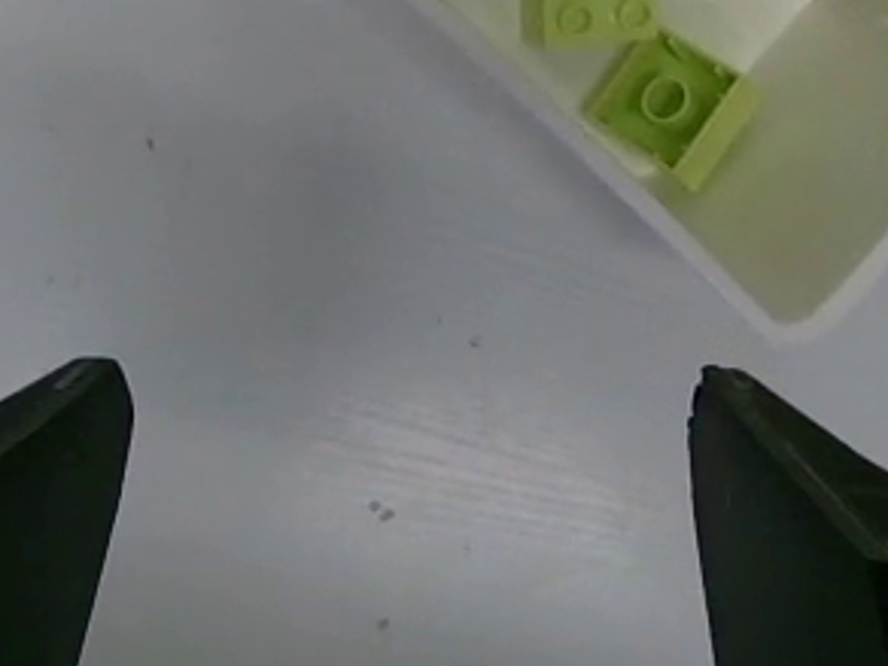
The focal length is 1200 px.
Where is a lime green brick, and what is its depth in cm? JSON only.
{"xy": [670, 101], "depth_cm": 32.1}
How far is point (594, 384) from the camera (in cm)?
36.9
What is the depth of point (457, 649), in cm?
38.5
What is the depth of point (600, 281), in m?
0.358
